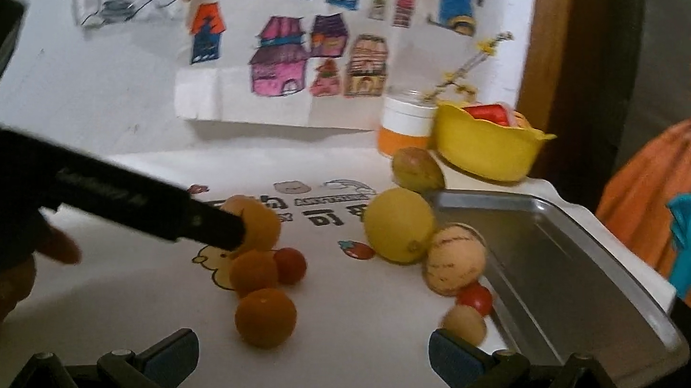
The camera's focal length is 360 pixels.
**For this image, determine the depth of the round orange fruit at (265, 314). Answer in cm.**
roughly 18.3 cm

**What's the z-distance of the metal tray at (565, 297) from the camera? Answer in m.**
roughly 0.256 m

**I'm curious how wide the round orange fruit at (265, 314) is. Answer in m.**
roughly 0.033 m

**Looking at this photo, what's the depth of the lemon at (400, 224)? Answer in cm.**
roughly 25.9 cm

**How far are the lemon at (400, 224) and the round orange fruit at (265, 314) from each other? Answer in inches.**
roughly 5.1 in

